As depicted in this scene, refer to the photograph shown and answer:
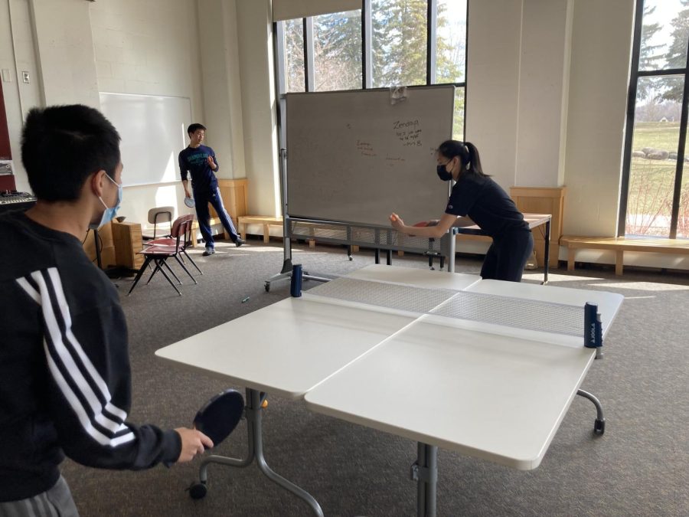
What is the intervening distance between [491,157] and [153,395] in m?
4.52

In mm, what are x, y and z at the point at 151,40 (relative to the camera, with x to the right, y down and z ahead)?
(-2478, -2796, 6910)

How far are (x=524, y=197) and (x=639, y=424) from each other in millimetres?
3626

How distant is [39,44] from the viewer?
551 cm

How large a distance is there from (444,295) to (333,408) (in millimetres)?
1131

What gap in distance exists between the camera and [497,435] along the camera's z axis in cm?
124

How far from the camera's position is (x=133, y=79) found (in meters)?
6.70

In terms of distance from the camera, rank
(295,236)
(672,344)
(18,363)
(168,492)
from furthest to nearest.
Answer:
(295,236) > (672,344) > (168,492) > (18,363)

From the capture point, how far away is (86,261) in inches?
39.3

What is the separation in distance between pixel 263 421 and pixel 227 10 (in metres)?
6.34

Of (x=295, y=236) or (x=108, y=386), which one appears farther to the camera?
(x=295, y=236)

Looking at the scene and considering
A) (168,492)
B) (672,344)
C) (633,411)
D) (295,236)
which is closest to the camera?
(168,492)

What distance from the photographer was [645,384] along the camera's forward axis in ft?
10.2

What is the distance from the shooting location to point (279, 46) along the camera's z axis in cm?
743

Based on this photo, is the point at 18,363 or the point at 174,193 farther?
the point at 174,193

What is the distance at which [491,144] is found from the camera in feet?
19.9

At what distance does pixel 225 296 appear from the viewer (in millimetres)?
5035

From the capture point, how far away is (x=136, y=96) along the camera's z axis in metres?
6.72

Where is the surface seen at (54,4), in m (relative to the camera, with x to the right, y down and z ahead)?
(-3.02, -2.65, 5.62)

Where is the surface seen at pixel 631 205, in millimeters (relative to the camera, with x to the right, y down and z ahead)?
(3147, -578, 5902)

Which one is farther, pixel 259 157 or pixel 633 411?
pixel 259 157

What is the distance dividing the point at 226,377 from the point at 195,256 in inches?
213

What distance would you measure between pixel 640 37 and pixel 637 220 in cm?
190
